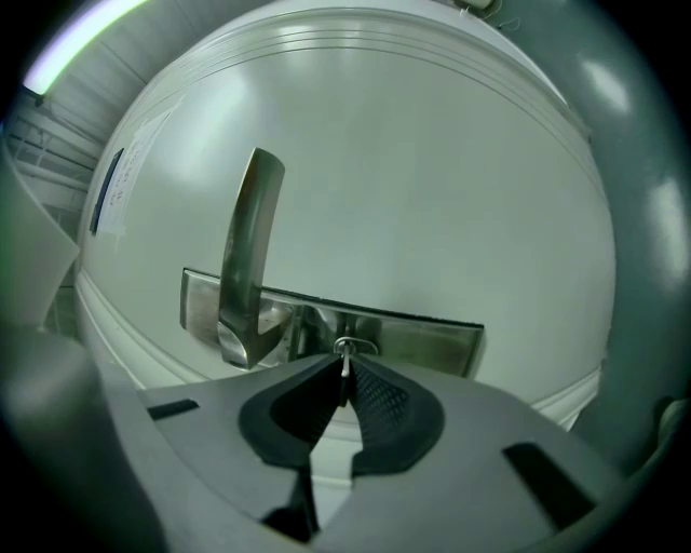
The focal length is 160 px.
From this vantage point, how far off is the lock plate @ <432, 338>? 4.9 inches
which is deeper the door handle @ <246, 250> or the spot at pixel <373, 261> the spot at pixel <373, 261>
Could you estimate how far the spot at pixel <379, 180> is from the camera? 5.3 inches
Tell which is farther away: the spot at pixel <410, 253> or the spot at pixel <246, 266>. the spot at pixel <410, 253>
Estimate depth: the spot at pixel <225, 268>. 3.0 inches
Which one is closer up, the spot at pixel <397, 283> or the spot at pixel <266, 214>? the spot at pixel <266, 214>
How far would I have to move to get from the spot at pixel <397, 283> to the lock plate @ <432, 338> in a straight line? 2.2 inches
How far off is the spot at pixel <373, 261> from the door handle @ <246, 250>? 3.7 inches
